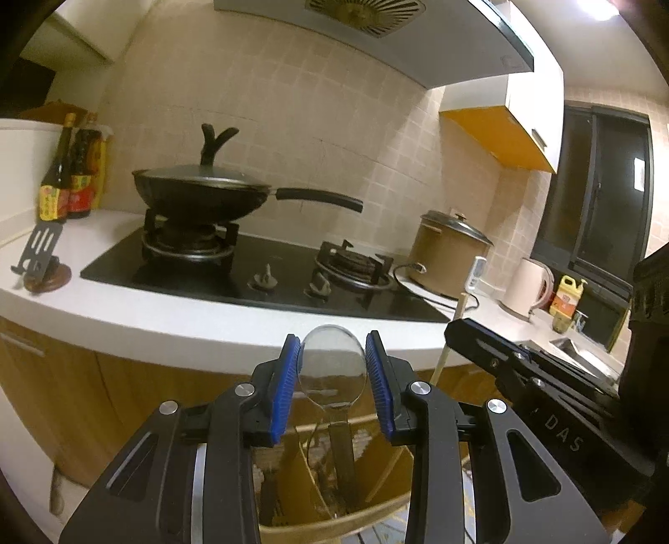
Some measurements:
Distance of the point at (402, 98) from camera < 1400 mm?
yep

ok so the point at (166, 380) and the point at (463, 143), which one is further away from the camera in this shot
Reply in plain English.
My answer is the point at (463, 143).

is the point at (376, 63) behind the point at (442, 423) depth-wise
yep

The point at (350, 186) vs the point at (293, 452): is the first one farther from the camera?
yep

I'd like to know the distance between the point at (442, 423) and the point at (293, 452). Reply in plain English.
~137 mm

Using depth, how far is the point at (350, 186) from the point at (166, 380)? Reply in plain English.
Somewhere around 803 mm.

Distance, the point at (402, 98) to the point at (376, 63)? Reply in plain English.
173 mm

